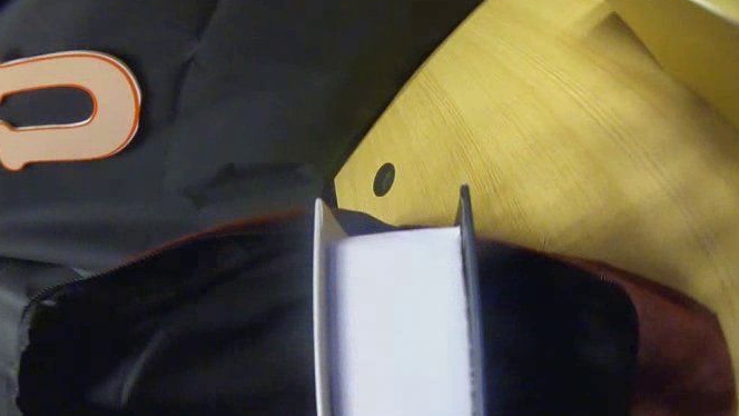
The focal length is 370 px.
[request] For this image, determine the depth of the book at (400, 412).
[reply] The distance between the lens and the book at (400, 412) is 74mm.
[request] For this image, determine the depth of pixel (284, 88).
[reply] The distance between the lens and pixel (284, 88) is 462mm.
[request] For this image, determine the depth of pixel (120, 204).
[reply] The distance between the lens and pixel (120, 204) is 542mm.
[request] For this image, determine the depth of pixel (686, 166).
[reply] The distance between the lens and pixel (686, 166) is 186mm.
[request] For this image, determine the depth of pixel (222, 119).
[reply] The distance between the lens and pixel (222, 119) is 483mm.
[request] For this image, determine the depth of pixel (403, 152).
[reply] The distance between the lens and pixel (403, 152) is 505mm.
